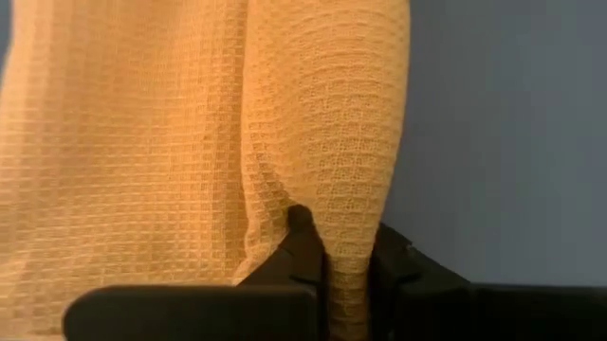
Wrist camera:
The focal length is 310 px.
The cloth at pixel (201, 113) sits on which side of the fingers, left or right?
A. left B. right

A. left

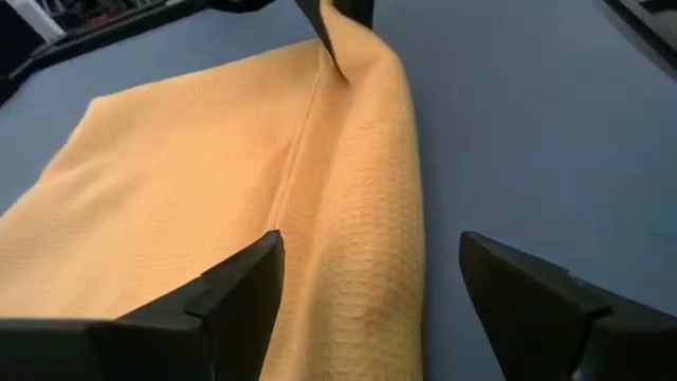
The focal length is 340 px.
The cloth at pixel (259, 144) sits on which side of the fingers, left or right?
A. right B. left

B. left

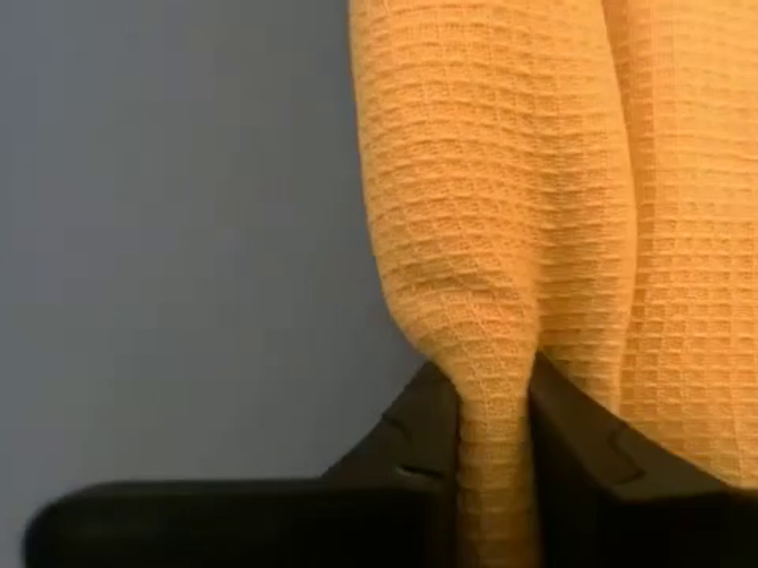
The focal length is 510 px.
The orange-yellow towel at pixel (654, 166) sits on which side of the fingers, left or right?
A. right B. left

A. right

